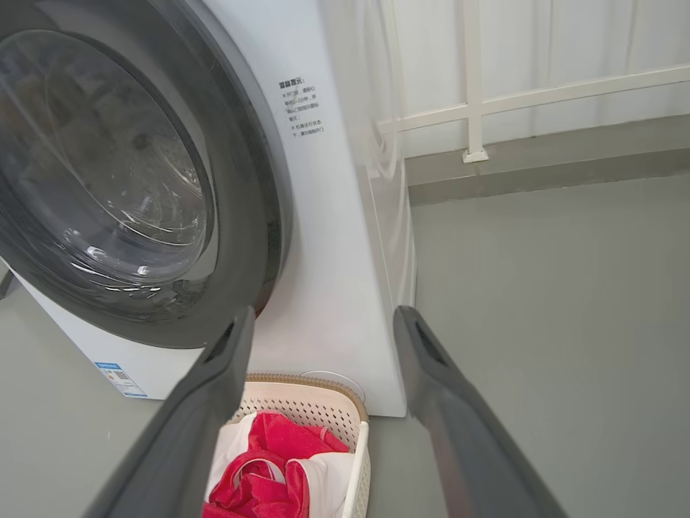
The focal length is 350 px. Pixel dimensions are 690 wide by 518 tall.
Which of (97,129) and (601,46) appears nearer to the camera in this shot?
(97,129)

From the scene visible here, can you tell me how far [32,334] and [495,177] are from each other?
1734 mm

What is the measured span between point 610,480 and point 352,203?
0.498 metres

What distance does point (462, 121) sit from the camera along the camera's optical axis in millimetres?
1337

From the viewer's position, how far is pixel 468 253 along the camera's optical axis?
97.5cm

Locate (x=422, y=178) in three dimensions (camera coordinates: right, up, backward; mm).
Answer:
(262, 271, -1262)

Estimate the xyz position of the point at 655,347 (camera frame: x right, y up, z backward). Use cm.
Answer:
(52.4, -14.9, -61.6)

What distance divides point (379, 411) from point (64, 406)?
32.59 inches

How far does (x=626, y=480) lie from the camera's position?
0.456 meters

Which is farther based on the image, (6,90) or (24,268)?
(24,268)

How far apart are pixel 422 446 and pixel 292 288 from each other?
13.29 inches

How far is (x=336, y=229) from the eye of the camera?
38.7cm

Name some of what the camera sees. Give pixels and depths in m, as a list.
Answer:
- basket (313,409): 0.532 m
- clothes (256,491): 0.429 m

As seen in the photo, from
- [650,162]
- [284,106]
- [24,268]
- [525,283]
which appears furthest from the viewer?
[650,162]

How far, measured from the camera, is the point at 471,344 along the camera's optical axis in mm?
708

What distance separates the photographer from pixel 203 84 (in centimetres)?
30.4

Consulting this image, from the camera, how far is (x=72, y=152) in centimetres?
43.5

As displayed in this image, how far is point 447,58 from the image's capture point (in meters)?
1.200
